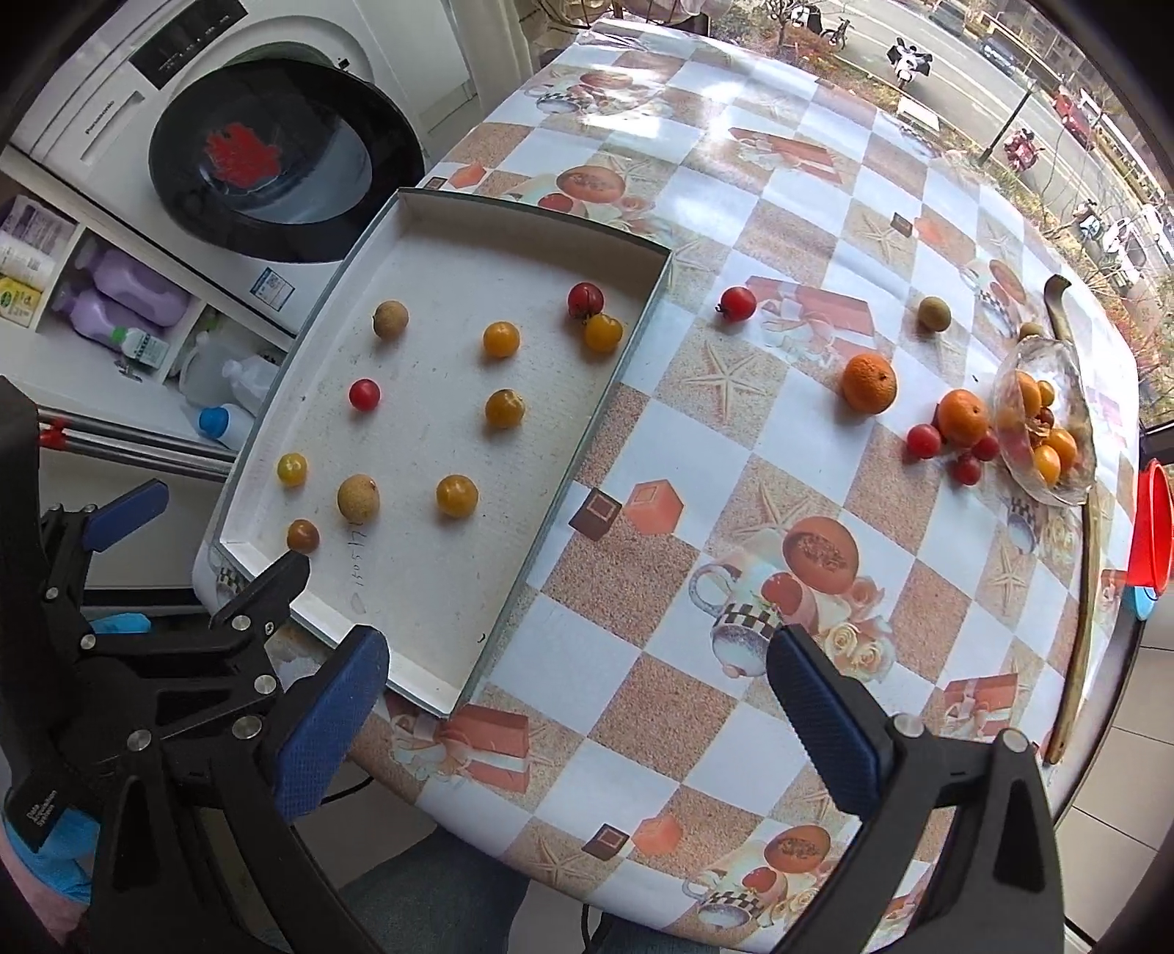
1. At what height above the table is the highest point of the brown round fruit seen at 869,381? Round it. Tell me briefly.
Its top is 1 inch up.
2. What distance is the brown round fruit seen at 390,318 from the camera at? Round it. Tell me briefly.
Around 10 inches.
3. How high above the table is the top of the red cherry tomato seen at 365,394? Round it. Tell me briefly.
Its top is 1 inch up.
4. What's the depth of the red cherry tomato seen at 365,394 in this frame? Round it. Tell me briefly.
It's about 10 inches away.
